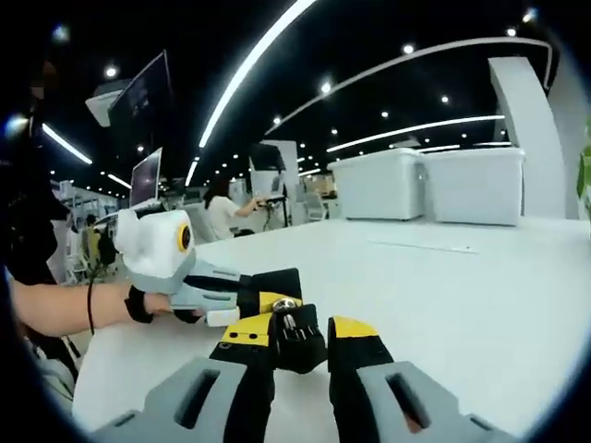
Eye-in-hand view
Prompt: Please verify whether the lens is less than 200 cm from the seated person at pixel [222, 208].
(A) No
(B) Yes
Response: (B) Yes

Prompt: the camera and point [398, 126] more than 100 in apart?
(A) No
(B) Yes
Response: (B) Yes

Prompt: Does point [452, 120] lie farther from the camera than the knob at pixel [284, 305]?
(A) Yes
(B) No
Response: (A) Yes

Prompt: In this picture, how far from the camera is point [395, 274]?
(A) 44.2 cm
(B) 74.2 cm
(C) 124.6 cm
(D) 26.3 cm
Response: (D) 26.3 cm

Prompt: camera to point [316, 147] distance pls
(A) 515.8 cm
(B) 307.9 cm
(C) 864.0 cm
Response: (A) 515.8 cm

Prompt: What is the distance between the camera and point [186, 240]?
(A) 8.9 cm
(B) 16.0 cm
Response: (B) 16.0 cm

